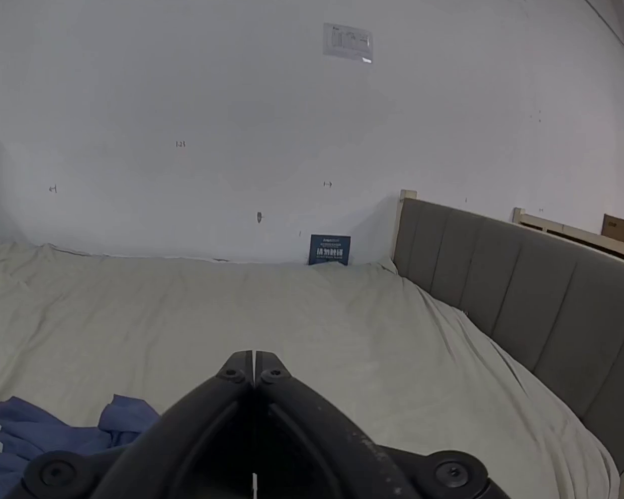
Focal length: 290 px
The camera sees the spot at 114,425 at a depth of 286 mm.
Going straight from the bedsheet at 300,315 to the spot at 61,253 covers 996 mm.
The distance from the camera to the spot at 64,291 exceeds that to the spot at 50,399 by 316 mm.
